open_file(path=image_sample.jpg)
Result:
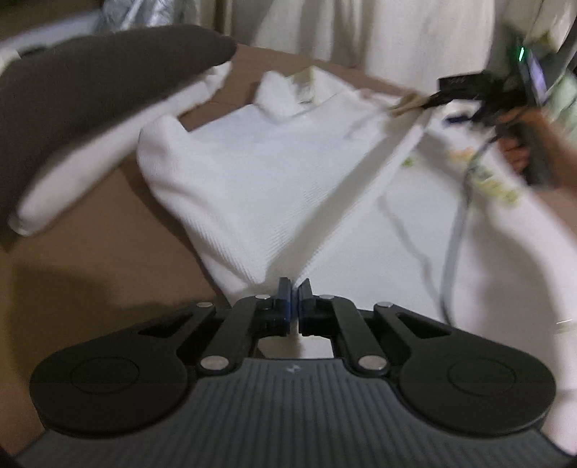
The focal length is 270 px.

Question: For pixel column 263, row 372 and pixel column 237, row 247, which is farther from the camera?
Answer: Pixel column 237, row 247

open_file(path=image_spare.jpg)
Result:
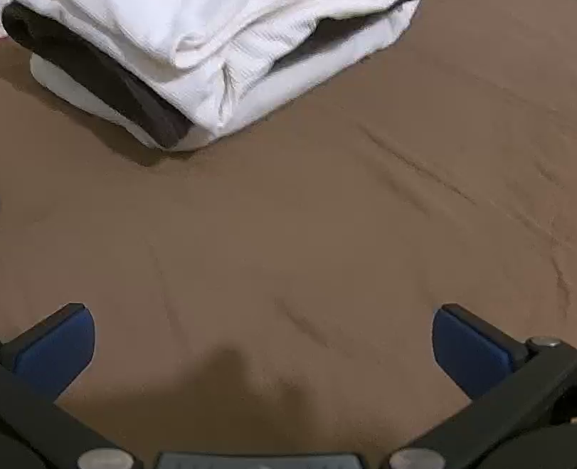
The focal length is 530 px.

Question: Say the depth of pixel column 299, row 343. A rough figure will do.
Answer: Approx. 28 centimeters

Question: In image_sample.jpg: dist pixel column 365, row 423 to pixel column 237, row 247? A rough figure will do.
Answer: Approx. 13 centimeters

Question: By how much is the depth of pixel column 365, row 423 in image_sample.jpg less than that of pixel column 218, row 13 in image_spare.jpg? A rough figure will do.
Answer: 27 centimeters

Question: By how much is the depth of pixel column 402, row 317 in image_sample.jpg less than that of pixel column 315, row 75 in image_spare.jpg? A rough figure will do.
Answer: 37 centimeters

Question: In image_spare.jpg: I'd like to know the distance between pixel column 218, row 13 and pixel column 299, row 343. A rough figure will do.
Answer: Approx. 20 centimeters

